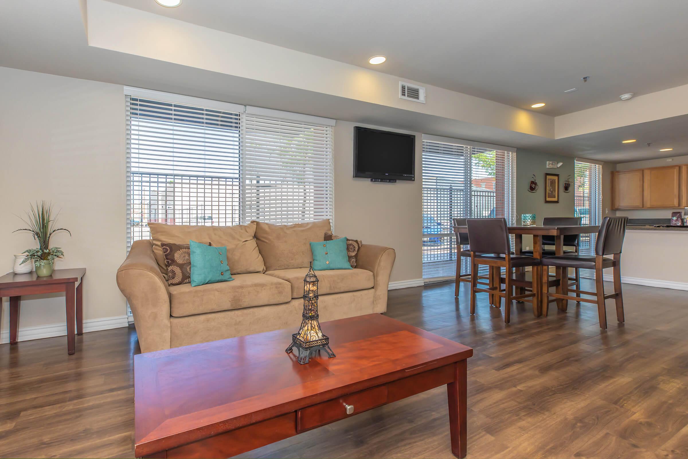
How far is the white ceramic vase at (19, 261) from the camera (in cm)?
290.6
